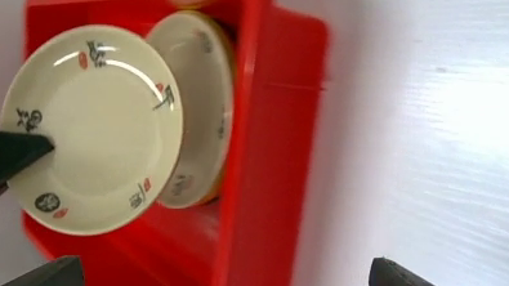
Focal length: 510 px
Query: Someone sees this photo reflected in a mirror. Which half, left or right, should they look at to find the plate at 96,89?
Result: Right
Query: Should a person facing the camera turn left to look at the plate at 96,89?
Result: No
